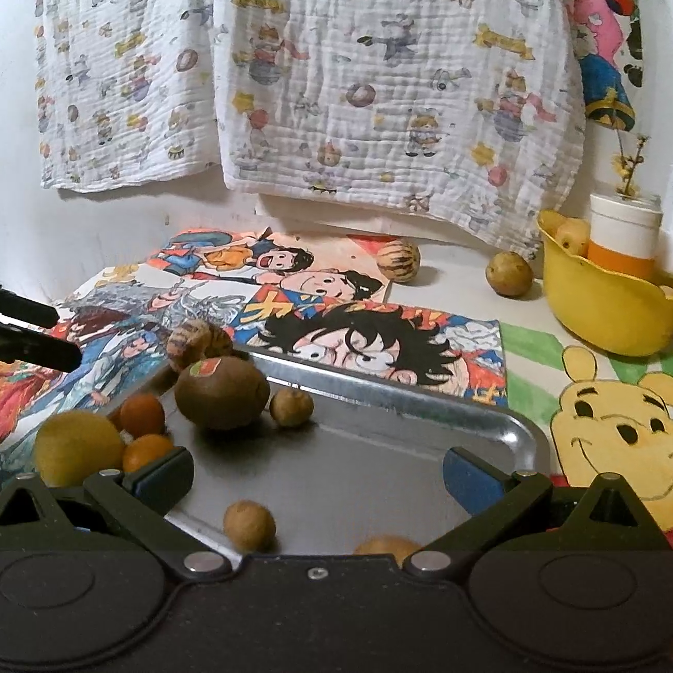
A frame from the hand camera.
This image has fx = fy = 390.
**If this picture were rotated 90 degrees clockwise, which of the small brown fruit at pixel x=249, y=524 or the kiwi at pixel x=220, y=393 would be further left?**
the small brown fruit

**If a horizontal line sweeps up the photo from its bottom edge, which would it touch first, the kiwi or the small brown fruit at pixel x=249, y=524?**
the small brown fruit

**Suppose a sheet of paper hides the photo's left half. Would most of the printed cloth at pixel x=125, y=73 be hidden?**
yes

